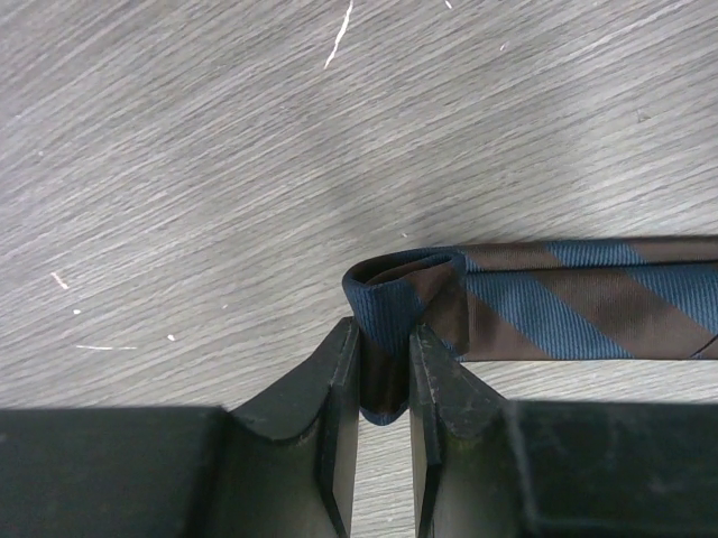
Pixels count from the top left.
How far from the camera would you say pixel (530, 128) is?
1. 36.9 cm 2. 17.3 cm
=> 2. 17.3 cm
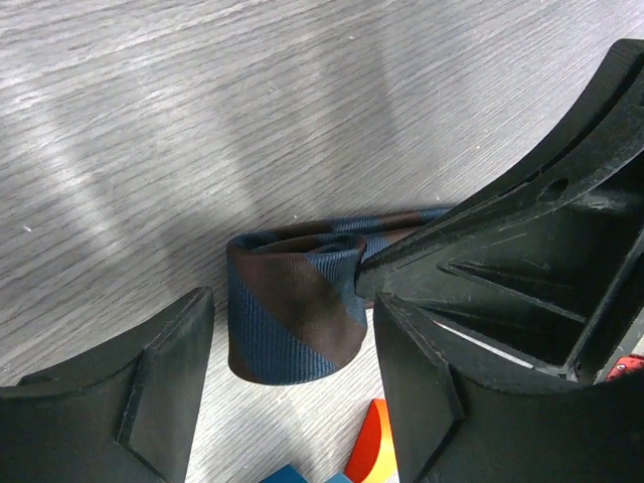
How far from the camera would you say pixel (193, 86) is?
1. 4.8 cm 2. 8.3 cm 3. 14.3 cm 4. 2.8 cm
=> 3. 14.3 cm
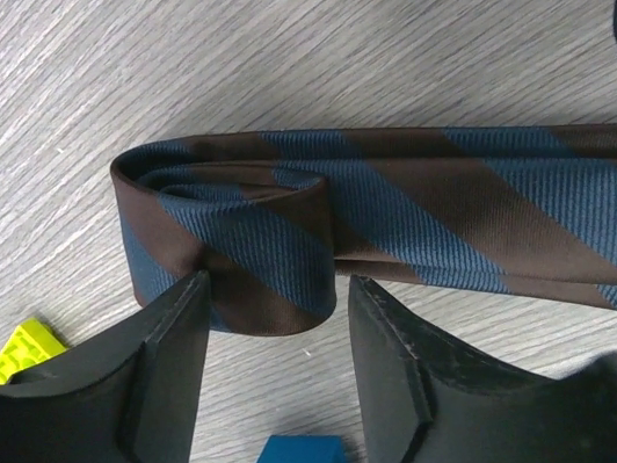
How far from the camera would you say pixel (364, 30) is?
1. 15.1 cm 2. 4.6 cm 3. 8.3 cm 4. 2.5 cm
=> 1. 15.1 cm
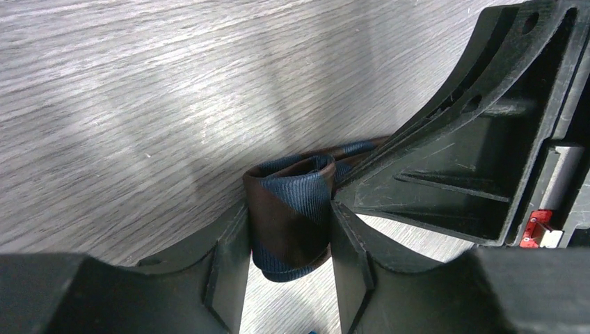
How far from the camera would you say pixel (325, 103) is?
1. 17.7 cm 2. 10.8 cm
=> 1. 17.7 cm
